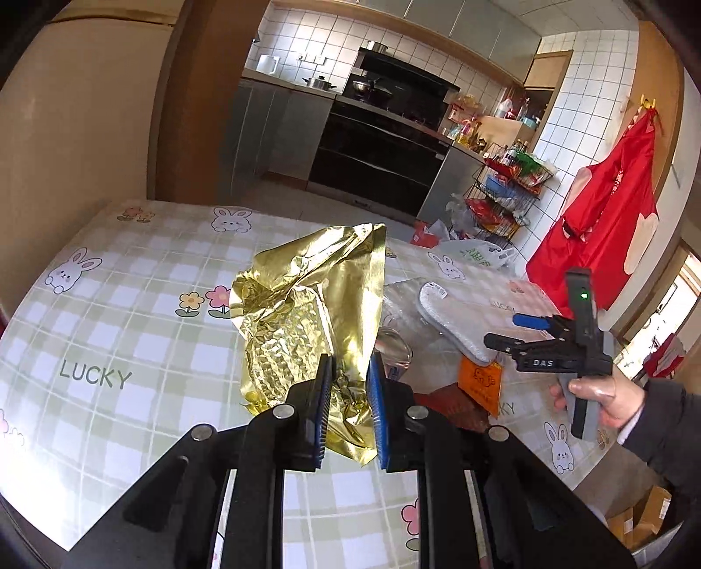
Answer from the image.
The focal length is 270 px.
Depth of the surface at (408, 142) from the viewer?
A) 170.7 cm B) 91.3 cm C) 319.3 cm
A)
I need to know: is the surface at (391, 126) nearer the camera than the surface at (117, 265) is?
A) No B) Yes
A)
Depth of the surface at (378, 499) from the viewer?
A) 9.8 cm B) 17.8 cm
B)
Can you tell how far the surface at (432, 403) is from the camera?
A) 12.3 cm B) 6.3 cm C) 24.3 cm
C)
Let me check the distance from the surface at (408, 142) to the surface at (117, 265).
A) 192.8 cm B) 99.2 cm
A)
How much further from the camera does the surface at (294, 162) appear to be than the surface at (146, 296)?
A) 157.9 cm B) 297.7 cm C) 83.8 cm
A)
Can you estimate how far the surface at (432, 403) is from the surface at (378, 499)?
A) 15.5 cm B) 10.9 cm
B)
